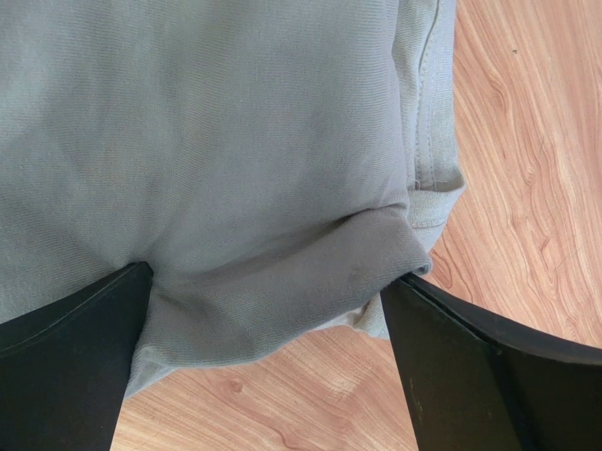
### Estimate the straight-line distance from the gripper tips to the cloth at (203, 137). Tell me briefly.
That's about 53 mm.

